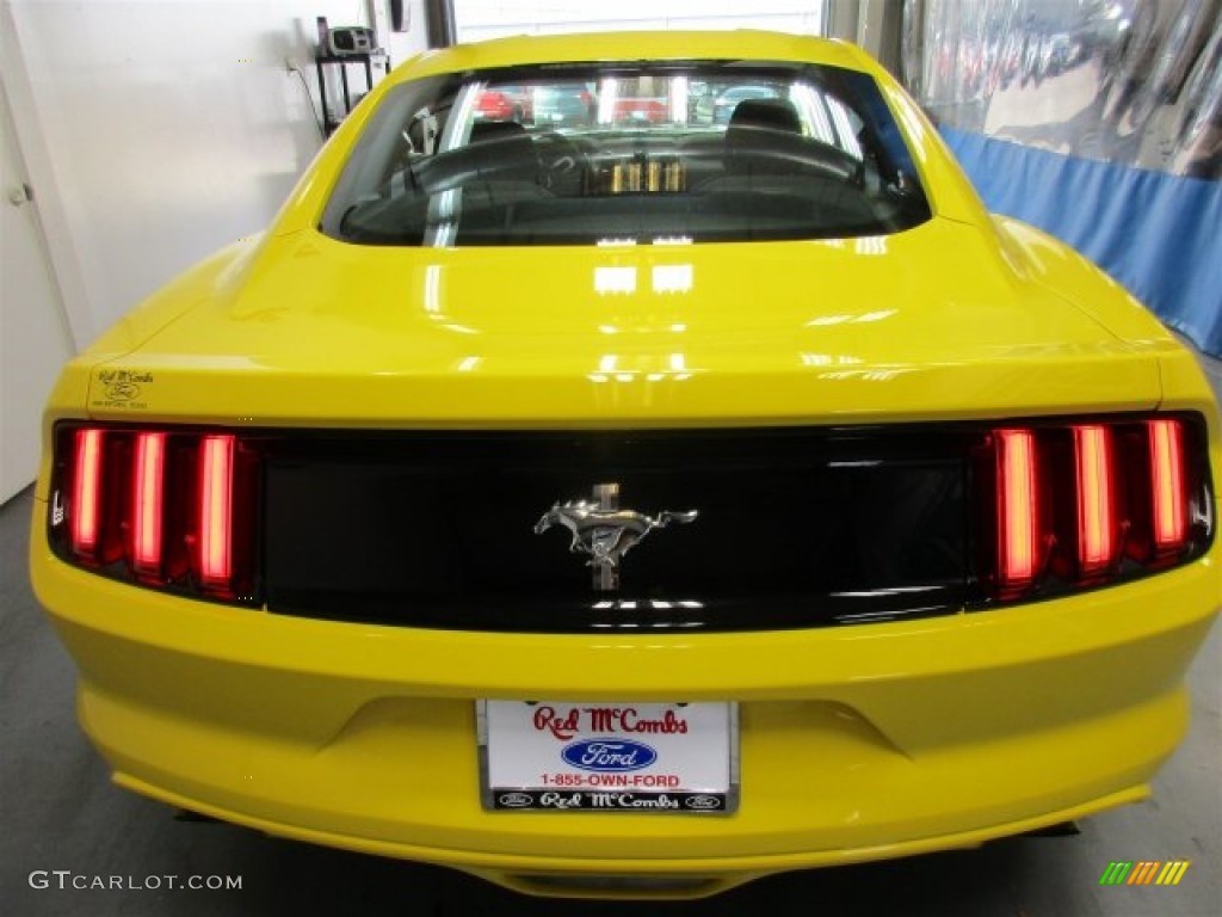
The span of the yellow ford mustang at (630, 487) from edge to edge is 1.58 m.
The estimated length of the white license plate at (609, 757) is 0.34 m.
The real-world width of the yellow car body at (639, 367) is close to 1.58 m.
